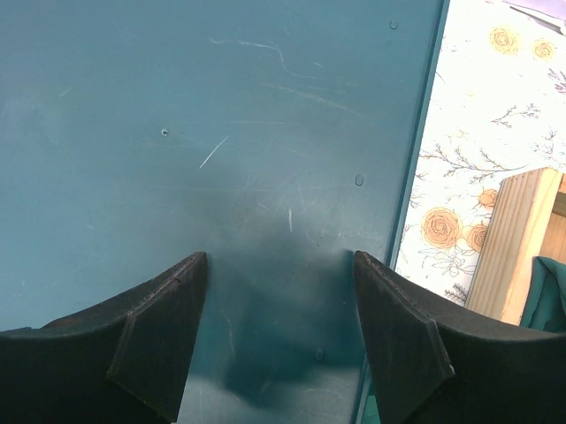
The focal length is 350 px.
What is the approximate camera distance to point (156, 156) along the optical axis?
0.509 feet

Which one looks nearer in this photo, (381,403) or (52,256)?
(381,403)

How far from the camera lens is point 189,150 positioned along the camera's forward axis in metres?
0.15

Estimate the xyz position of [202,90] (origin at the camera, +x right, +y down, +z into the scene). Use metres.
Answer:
(-0.036, -0.057, 0.157)

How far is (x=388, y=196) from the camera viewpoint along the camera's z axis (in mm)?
156

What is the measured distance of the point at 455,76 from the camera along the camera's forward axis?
1.107ft

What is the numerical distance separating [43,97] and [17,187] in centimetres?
4.2

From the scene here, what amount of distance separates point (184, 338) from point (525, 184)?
12.16 inches

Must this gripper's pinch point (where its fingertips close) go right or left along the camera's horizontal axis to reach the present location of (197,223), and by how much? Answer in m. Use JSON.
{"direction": "left", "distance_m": 0.036}

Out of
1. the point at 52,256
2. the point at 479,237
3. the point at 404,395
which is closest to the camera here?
the point at 404,395

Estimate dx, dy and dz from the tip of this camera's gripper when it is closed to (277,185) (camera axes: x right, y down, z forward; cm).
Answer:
(-0.1, -3.2, 0.6)

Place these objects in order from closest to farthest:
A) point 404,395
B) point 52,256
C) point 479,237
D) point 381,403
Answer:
point 404,395 < point 381,403 < point 52,256 < point 479,237

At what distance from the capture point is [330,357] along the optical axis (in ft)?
0.49

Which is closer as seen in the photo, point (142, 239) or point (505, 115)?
point (142, 239)

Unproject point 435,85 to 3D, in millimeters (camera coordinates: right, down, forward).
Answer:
(148, -127, 335)

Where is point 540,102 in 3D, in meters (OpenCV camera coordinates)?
(0.254, -0.113, 0.339)

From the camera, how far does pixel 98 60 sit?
15.7 cm

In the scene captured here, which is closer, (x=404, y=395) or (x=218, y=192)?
(x=404, y=395)

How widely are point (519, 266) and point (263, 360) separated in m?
0.23

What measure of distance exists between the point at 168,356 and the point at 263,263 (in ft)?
0.20

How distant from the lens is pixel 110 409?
0.07 m

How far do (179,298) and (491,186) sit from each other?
32.3 cm

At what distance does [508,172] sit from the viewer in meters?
0.33

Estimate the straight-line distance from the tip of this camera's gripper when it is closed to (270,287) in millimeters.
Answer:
13

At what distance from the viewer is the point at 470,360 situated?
0.187 feet

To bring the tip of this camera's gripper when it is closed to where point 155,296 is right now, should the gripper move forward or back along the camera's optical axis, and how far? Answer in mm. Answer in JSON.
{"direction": "back", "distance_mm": 55}

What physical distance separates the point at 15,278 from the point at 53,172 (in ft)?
0.16
